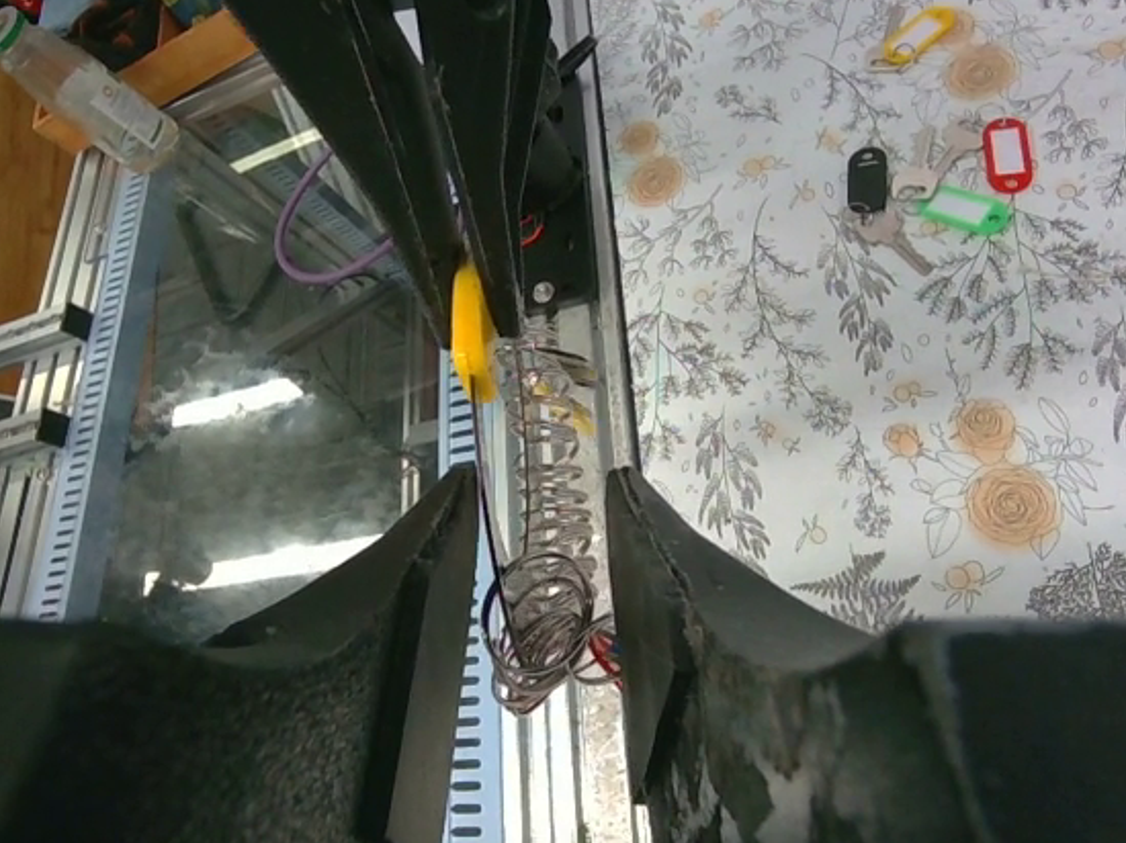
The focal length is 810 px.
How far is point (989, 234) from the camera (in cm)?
43.1
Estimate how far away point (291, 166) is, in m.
0.705
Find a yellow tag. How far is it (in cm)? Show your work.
Position in the image: (905, 43)
Endpoints: (887, 60), (948, 8)
Span in pixels = √((948 - 887)² + (60 - 8)²) = 80 px
True span ≈ 5.0 cm
Depth = focal length × true span / span in pixels = 810 × 5.0 / 80 = 50.6 cm
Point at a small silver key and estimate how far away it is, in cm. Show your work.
Position in the image: (879, 228)
Endpoints: (869, 216), (927, 274)
Span in pixels = √((927 - 869)² + (274 - 216)²) = 82 px
True span ≈ 4.8 cm
Depth = focal length × true span / span in pixels = 810 × 4.8 / 82 = 47.4 cm
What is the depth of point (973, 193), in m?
0.442
